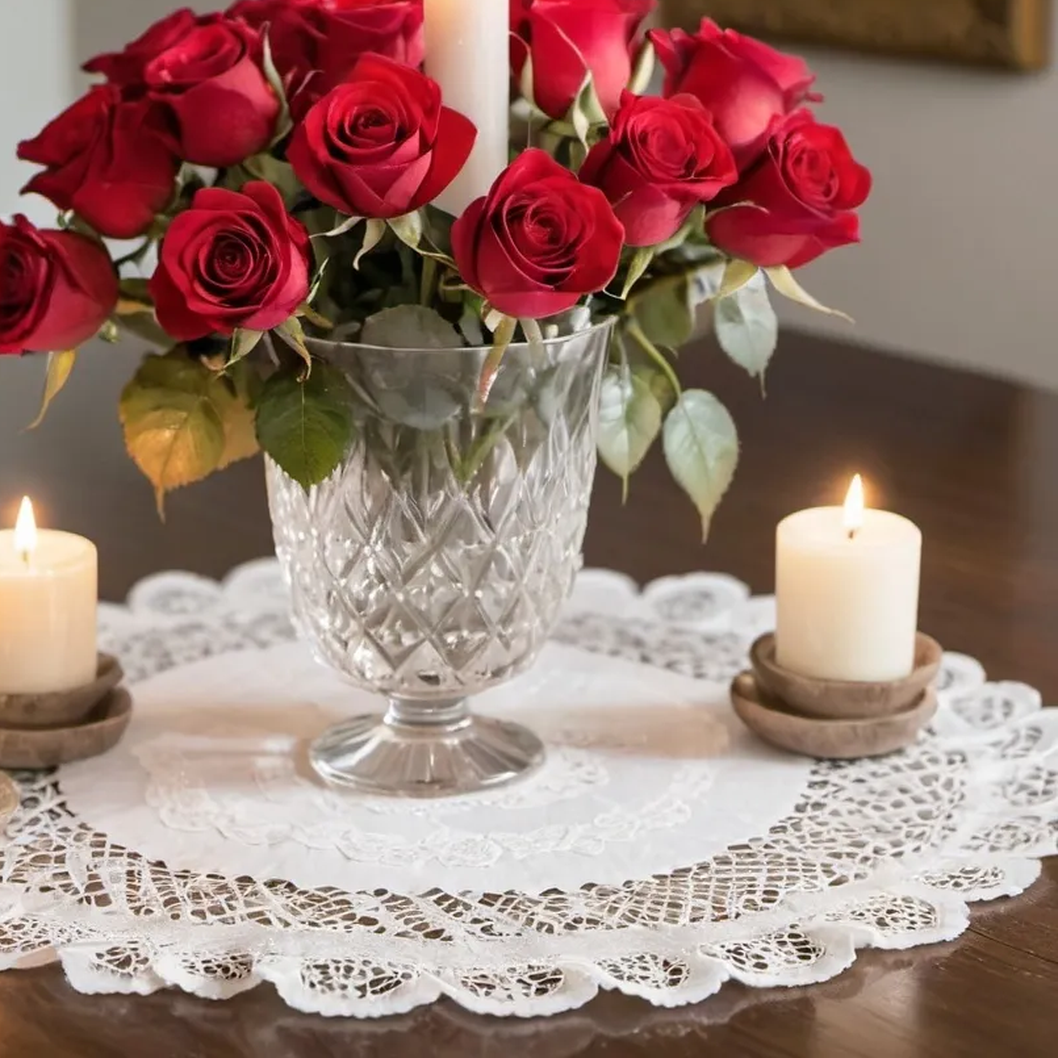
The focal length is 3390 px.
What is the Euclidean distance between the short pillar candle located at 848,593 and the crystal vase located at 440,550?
about 0.18 m
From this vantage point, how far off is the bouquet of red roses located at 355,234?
about 1.42 m
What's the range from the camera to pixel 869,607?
about 1.47 m
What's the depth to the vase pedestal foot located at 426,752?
about 1.49 m
